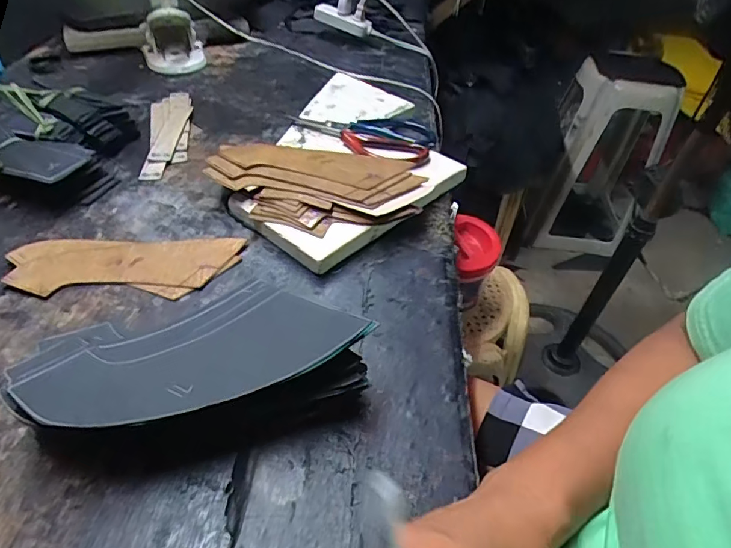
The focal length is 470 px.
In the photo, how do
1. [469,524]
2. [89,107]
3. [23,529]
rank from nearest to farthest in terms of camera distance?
[469,524] < [23,529] < [89,107]

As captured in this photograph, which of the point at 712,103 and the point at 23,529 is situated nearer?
the point at 23,529

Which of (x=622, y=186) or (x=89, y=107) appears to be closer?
(x=89, y=107)

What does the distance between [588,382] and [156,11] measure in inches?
46.64

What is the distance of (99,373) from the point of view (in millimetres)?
277

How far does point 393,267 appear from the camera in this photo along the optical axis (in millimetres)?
435

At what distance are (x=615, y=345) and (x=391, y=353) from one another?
1138mm

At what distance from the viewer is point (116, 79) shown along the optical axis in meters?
0.684

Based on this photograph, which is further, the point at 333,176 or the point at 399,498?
the point at 333,176

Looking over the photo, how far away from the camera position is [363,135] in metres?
0.550

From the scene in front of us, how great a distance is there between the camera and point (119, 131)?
53.9 centimetres

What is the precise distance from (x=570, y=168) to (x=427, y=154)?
1119 millimetres

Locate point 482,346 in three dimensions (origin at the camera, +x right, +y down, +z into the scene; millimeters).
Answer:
(195, 120, 785)

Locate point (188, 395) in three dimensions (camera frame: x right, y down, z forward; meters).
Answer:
(-0.103, 0.071, 0.276)

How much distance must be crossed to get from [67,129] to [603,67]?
1.297 metres

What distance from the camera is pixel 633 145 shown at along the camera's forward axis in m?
1.616

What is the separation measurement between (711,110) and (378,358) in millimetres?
737

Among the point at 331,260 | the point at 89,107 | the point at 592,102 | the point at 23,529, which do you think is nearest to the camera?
the point at 23,529

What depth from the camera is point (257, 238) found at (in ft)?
1.491

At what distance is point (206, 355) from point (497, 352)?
23.74 inches

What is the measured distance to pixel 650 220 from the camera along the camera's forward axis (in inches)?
34.50

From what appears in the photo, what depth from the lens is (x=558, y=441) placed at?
0.283m

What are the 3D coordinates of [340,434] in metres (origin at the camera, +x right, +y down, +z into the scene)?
(-0.016, 0.107, 0.315)
